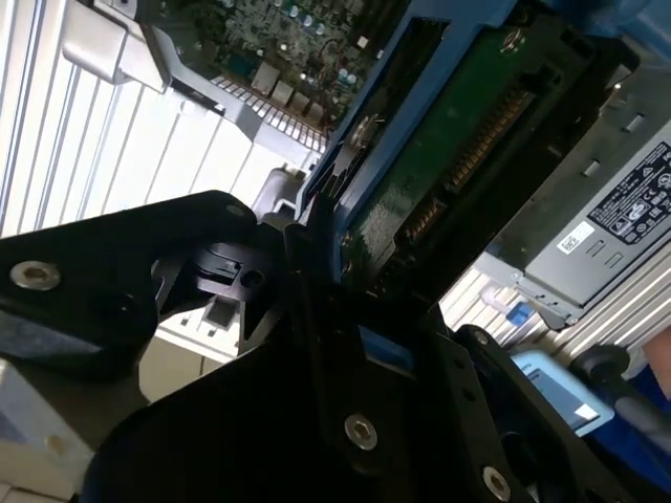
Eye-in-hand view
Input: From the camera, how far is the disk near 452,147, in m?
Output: Roughly 0.096 metres.
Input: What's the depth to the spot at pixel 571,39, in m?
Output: Roughly 0.081 metres.
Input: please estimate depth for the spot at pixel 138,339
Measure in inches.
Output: Roughly 2.6 inches.
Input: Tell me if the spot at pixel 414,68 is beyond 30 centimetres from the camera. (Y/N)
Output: N.
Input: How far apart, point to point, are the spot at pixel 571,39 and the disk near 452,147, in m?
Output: Roughly 0.030 metres.
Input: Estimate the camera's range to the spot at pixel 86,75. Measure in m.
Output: Roughly 0.413 metres.
